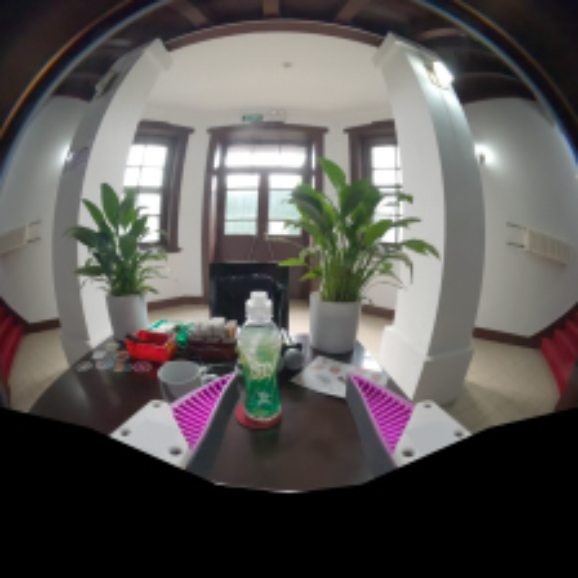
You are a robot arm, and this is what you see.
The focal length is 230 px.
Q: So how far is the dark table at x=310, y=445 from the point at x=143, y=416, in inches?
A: Roughly 12.9in
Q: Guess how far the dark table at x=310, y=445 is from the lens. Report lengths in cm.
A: Roughly 30.7cm
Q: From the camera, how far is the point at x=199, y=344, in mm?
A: Roughly 597mm
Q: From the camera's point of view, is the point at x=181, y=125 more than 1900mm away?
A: Yes
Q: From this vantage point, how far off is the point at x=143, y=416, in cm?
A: Roughly 7.1cm
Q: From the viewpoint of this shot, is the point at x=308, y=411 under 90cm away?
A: Yes
